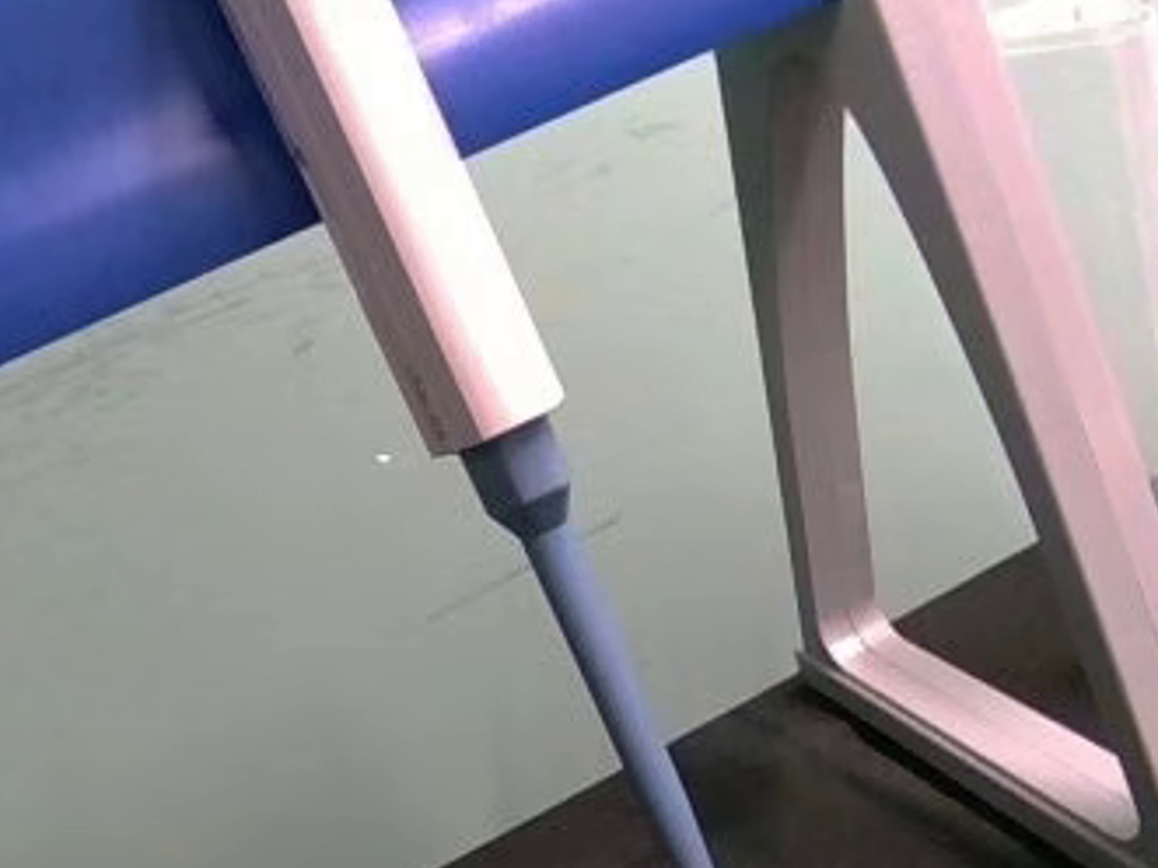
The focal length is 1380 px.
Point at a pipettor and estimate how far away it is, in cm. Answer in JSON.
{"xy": [362, 141], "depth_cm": 21.6}
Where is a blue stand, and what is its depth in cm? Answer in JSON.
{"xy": [12, 159], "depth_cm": 23.7}
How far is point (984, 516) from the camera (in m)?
0.798
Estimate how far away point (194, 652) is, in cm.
67.2
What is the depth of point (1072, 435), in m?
0.268
